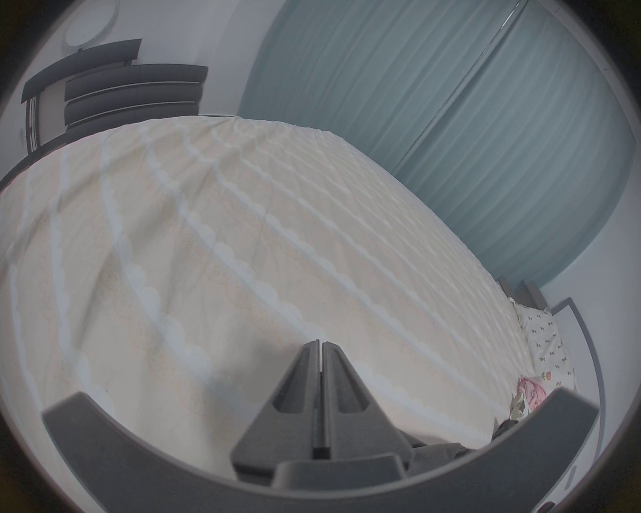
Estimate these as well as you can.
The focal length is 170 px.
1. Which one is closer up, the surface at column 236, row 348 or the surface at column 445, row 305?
the surface at column 236, row 348
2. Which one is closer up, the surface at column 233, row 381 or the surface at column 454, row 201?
the surface at column 233, row 381
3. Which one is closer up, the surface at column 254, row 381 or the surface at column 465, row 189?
the surface at column 254, row 381
